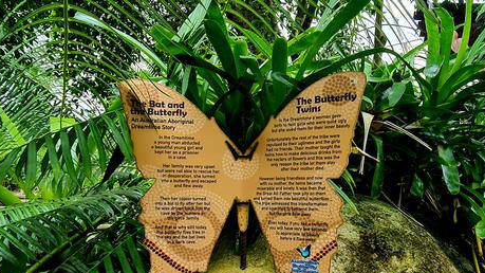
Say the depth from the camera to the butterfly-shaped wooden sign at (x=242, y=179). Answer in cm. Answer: 119.0 cm.
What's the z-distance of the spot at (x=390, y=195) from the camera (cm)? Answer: 151.5 cm.
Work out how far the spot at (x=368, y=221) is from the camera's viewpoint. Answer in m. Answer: 1.317 m.
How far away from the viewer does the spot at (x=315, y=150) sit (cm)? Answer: 112.1 cm.
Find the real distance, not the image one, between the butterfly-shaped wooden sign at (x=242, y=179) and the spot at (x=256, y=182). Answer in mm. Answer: 35 mm.
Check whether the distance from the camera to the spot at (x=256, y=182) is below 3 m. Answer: Yes.
